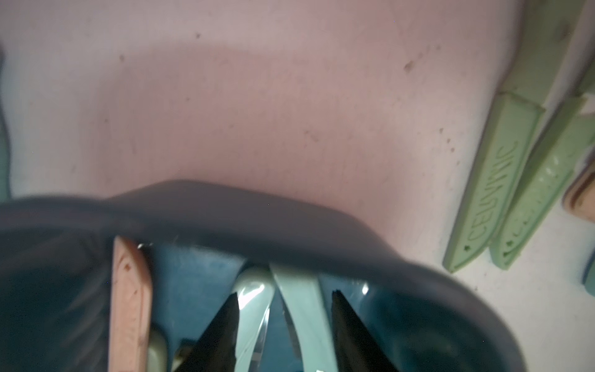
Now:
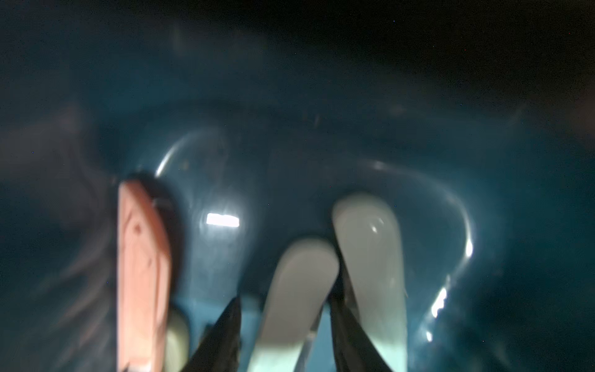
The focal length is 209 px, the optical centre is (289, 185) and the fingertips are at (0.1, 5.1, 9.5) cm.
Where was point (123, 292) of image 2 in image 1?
[115, 315]
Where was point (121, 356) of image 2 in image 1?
[110, 369]
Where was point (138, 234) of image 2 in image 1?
[128, 271]
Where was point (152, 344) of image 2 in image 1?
[136, 356]
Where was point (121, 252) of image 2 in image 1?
[114, 285]
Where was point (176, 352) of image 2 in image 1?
[155, 363]
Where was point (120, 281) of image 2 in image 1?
[112, 307]
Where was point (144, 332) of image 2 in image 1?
[130, 346]
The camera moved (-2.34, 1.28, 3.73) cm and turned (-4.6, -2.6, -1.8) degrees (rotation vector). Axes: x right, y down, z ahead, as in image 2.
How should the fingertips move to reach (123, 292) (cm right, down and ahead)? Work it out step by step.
Same point in image 1: (115, 315)
Lens distortion: small, but non-square pixels can throw off triangulation
Depth ≈ 8.3 cm
Right of the camera ≈ -6.6 cm
Down from the camera ≈ 4.0 cm
From the fingertips = (right, down, depth) - fingertips = (-6.6, 4.0, 8.3) - (0.1, 5.1, 9.5) = (-6.7, -1.1, -1.2) cm
Between the fingers? no
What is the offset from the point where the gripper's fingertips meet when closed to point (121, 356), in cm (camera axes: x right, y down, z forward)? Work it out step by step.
Same point in image 1: (110, 369)
Lens distortion: small, but non-square pixels can throw off triangulation
Depth ≈ 9.6 cm
Right of the camera ≈ -7.7 cm
Down from the camera ≈ 7.3 cm
From the fingertips = (right, down, depth) - fingertips = (-7.7, 7.3, 9.6) - (0.1, 5.1, 9.5) = (-7.8, 2.2, 0.1) cm
Between the fingers? no
